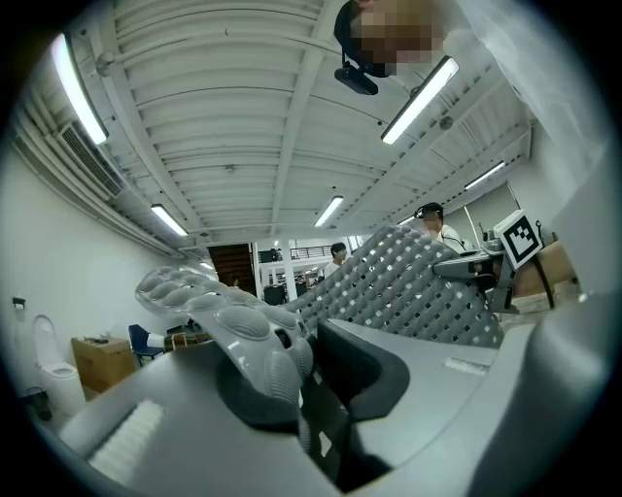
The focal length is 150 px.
Checking: how far is the point at (349, 310) from the point at (213, 187)?
A. 16.6 ft
B. 4.4 ft
C. 8.6 ft
Answer: C.
distance camera the point at (287, 205)
A. 45.3 ft
B. 9.8 ft
C. 21.1 ft
D. 4.6 ft
Answer: B.
Pick the farther one: the point at (213, 187) or the point at (229, 225).
A. the point at (213, 187)
B. the point at (229, 225)
Answer: B.
